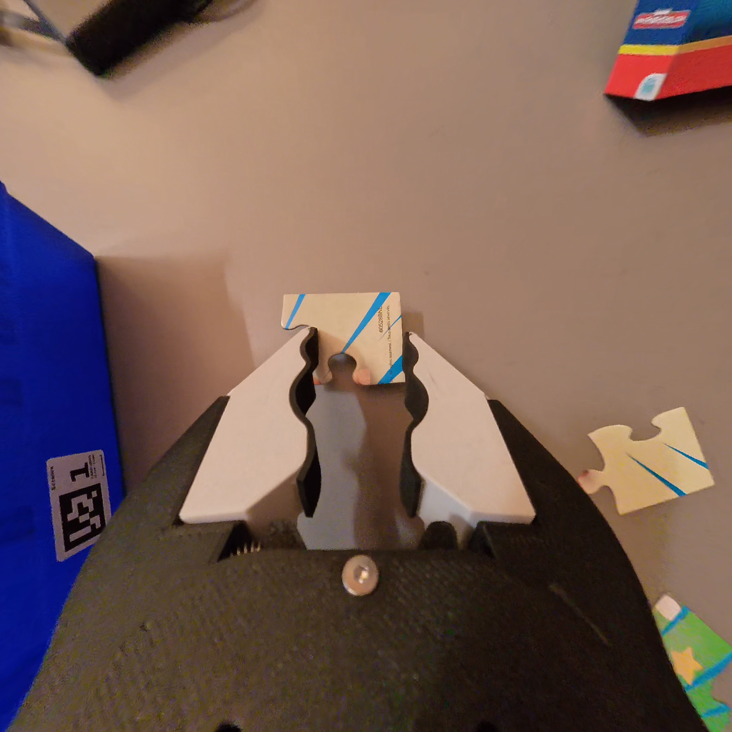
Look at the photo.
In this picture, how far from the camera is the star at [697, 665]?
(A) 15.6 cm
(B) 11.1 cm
(A)
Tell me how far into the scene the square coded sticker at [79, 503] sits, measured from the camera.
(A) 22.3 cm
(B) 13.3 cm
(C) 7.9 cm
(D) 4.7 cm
(B)
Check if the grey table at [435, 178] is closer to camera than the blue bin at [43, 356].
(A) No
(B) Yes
(A)
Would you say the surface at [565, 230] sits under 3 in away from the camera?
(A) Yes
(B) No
(B)
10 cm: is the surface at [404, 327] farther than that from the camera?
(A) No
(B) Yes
(B)
